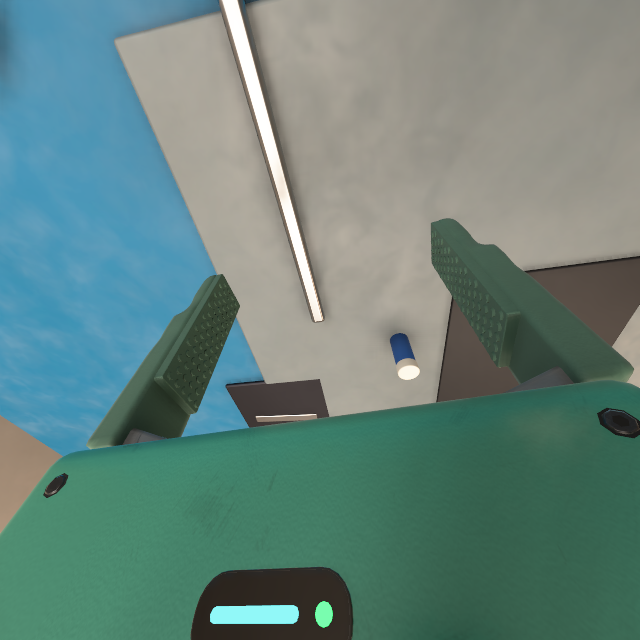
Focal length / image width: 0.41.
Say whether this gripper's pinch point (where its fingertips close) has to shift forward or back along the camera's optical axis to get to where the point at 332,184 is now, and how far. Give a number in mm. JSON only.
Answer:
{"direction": "forward", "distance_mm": 69}

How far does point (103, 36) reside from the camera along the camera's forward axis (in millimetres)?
169

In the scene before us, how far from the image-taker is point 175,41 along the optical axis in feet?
0.544

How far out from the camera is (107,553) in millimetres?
42

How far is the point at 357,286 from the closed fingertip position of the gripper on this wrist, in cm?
12.9

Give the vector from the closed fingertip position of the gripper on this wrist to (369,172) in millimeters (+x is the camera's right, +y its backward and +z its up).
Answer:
(34, -64, 83)

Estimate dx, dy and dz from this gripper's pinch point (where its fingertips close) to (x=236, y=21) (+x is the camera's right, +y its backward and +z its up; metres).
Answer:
(-0.048, -0.009, 0.137)

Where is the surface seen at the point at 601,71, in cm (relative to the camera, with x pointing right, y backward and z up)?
(17.2, -17.1, 15.2)

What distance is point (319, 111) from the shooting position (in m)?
0.185

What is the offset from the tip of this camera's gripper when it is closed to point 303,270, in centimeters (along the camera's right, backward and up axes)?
(-1.7, -10.4, 1.8)

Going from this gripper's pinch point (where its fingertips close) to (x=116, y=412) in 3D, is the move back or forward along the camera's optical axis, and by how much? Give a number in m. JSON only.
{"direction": "back", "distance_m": 0.060}

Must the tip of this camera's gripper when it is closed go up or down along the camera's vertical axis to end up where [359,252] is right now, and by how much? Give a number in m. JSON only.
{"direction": "up", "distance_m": 0.033}

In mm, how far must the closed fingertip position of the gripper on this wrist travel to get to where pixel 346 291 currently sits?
131

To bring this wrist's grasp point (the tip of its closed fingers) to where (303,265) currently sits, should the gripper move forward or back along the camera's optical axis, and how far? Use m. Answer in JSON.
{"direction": "forward", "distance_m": 0.101}

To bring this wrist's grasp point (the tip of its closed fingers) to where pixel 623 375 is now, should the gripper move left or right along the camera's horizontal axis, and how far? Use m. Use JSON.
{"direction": "right", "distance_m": 0.057}

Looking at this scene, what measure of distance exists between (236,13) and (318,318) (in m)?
0.214

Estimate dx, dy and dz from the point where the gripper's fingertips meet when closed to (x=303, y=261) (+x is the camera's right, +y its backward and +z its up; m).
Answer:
(-0.017, -0.098, 0.024)

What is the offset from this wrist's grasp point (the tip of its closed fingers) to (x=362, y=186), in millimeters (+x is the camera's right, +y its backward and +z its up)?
(30, -70, 76)
